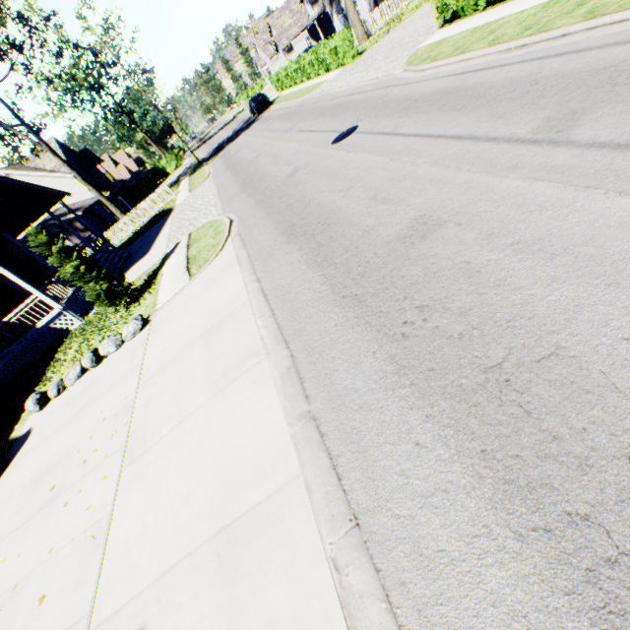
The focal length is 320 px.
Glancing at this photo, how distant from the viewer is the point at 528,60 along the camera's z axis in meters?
7.22

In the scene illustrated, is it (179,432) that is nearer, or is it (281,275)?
(179,432)

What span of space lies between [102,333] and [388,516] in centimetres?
1239

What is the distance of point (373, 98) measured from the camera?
12.4 m

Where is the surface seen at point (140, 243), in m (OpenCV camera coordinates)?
(-11.66, -4.76, 21.02)

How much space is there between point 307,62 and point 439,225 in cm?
2972

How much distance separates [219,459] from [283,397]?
117cm

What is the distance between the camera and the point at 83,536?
4812 millimetres

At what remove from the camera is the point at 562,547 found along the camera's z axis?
2090 millimetres

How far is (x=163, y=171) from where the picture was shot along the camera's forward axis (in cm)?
5028

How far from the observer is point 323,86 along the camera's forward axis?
72.7 feet

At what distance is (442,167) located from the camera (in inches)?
242

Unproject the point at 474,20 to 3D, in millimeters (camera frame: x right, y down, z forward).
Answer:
(5852, -10785, 11523)

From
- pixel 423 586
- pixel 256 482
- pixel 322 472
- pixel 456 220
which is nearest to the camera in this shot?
pixel 423 586

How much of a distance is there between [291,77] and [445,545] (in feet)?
131

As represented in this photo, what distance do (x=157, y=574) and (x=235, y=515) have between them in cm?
118

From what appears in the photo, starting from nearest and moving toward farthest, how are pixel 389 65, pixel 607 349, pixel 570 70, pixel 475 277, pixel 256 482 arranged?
pixel 607 349
pixel 256 482
pixel 475 277
pixel 570 70
pixel 389 65

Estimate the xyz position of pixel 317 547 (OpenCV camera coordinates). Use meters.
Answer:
(0.02, 2.14, 2.90)

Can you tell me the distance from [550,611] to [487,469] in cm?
86

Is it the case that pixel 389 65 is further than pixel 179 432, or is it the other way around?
pixel 389 65

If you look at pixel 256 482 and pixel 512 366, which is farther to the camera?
pixel 256 482

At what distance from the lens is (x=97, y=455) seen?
20.2 ft

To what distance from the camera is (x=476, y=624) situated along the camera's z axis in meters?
2.07
